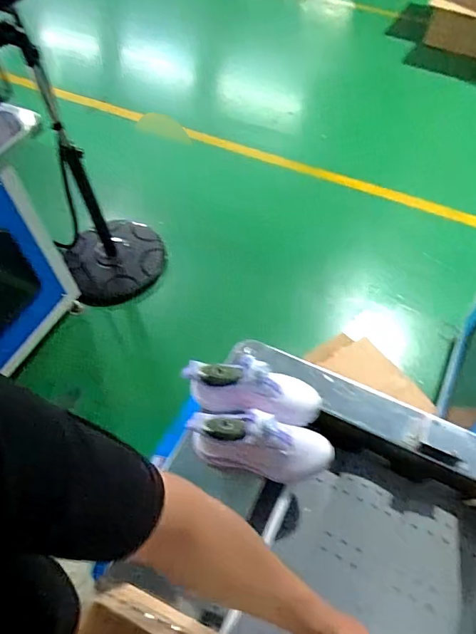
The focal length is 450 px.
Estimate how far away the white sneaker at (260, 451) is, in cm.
71.8
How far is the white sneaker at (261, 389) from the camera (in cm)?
76.5
